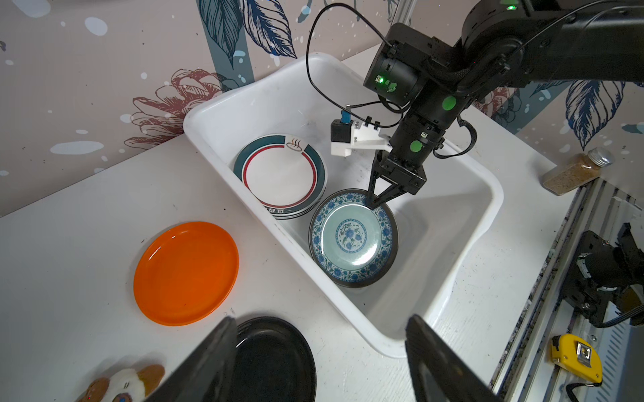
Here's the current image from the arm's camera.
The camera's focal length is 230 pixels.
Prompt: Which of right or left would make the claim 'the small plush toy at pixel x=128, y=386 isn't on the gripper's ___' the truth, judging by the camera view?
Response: right

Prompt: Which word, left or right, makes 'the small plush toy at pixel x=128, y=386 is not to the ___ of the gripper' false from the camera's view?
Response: left

